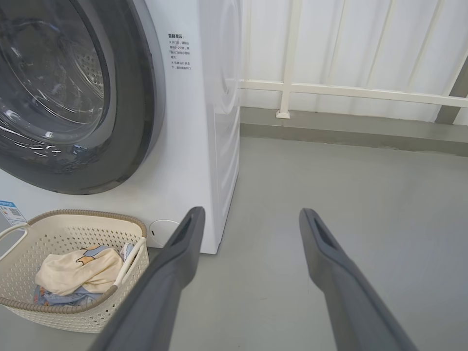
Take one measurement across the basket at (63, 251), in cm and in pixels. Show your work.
Actual span ≈ 23.6 cm
Edge pixels: (51, 326), (70, 210)
Span in the image = √((70 - 51)² + (326 - 210)²) = 118 px
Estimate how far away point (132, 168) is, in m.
0.40
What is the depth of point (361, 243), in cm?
65.0
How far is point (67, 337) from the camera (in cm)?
44.0
